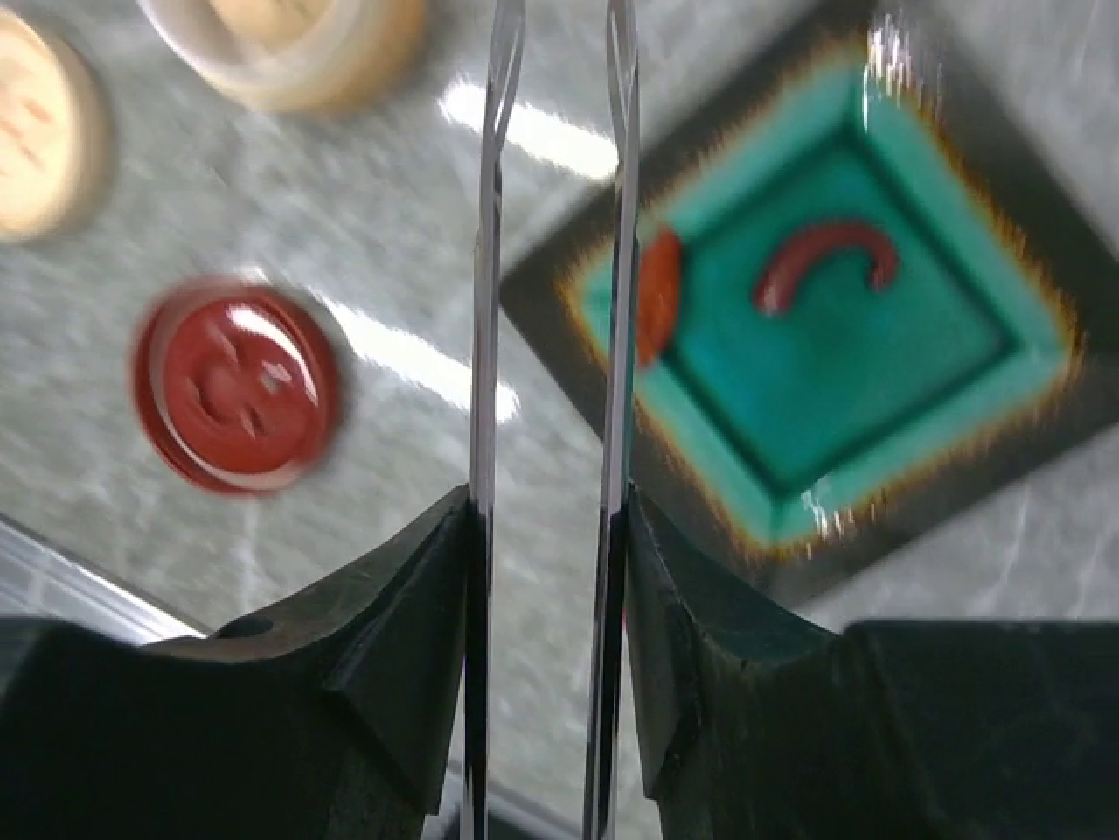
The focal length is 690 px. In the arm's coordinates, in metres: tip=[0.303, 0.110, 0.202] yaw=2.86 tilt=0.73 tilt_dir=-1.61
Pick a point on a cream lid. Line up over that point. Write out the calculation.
Cream lid: at (53, 112)
Going straight down, the gripper lands at: (646, 392)
Gap right in the image ~ -0.316 m
Gap up in the image ~ 0.142 m
Image right, in the arm's axes = (cos(yaw), sin(yaw)) = (cos(2.86), sin(2.86)) = (-0.961, 0.278)
Image up, in the arm's axes = (-sin(yaw), cos(yaw)) = (-0.278, -0.961)
Move = gap right * image right + gap up * image up = -0.316 * (-0.961, 0.278) + 0.142 * (-0.278, -0.961) = (0.264, -0.224) m
Target = tip + move = (0.303, 0.110) + (0.264, -0.224) = (0.567, -0.114) m
Length of the move = sqrt(0.264**2 + (-0.224)**2) = 0.346 m
Lined up before the move (within 0.02 m)? 0.346 >= 0.02, so no
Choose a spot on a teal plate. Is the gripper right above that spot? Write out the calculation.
Teal plate: at (810, 436)
Going straight down, the gripper lands at: (646, 392)
Gap right in the image ~ 0.073 m
Gap up in the image ~ -0.019 m
Image right, in the arm's axes = (cos(yaw), sin(yaw)) = (cos(2.86), sin(2.86)) = (-0.961, 0.278)
Image up, in the arm's axes = (-sin(yaw), cos(yaw)) = (-0.278, -0.961)
Move = gap right * image right + gap up * image up = 0.073 * (-0.961, 0.278) + (-0.019) * (-0.278, -0.961) = (-0.065, 0.039) m
Target = tip + move = (0.303, 0.110) + (-0.065, 0.039) = (0.238, 0.149) m
Length of the move = sqrt((-0.065)**2 + 0.039**2) = 0.076 m
Lined up (within 0.02 m)? 0.076 >= 0.02, so no
